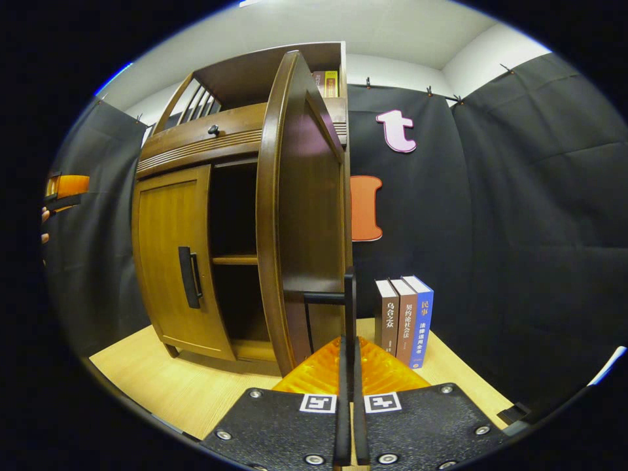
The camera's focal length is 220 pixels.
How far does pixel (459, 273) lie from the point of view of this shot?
Approximately 32.8 inches
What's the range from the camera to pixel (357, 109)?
Approximately 36.4 inches
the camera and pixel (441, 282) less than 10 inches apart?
No
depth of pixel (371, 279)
Approximately 36.7 inches
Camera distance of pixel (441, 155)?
Approximately 33.6 inches
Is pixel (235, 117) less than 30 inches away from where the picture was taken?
Yes
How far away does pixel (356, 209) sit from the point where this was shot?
Approximately 36.8 inches
